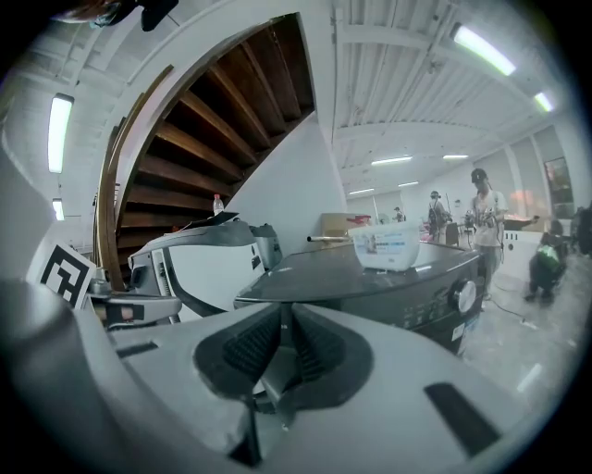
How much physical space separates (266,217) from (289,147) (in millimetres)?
950

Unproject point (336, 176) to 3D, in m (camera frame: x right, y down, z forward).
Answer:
(0.634, -0.793, 1.694)

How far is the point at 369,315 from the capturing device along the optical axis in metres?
0.199

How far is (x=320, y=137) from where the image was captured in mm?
1601

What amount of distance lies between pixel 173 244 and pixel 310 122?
81.41 inches

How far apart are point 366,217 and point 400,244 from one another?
2.836 feet

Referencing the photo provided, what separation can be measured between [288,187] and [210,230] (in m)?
1.326

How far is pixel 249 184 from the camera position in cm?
169.5

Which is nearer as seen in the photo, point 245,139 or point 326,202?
point 245,139

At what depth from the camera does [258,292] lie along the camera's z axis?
0.309 m

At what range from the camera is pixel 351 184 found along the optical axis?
433.4 cm

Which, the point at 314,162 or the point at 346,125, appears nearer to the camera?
the point at 314,162

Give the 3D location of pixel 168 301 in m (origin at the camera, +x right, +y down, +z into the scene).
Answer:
(-0.165, 0.089, 0.149)

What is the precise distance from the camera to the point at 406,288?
0.184m

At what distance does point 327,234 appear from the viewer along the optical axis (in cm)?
147.0

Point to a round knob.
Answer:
(461,297)

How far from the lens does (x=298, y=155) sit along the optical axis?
5.350 ft

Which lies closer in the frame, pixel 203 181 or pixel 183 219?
pixel 203 181
